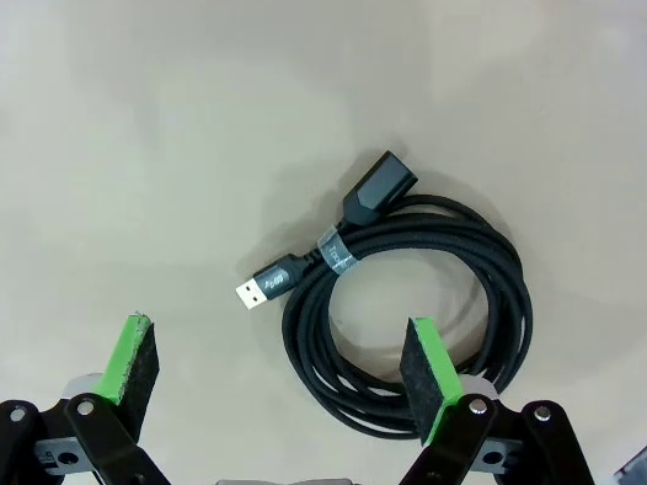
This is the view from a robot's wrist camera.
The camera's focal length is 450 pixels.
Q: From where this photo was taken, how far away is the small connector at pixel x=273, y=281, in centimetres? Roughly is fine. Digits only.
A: 20
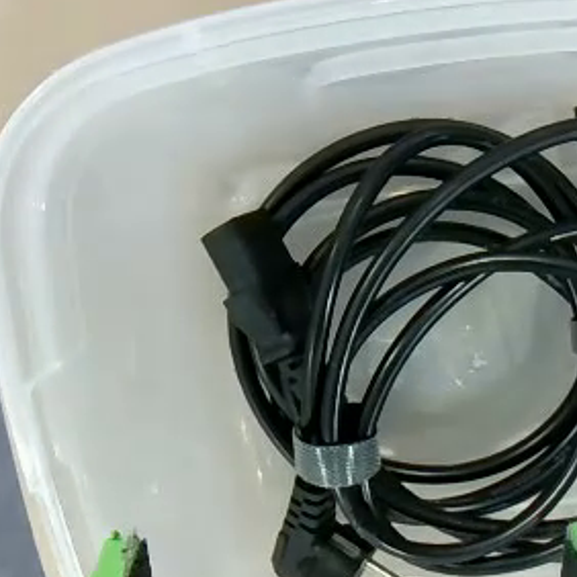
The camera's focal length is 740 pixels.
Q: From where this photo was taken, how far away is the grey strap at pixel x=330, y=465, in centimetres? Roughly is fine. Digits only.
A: 20
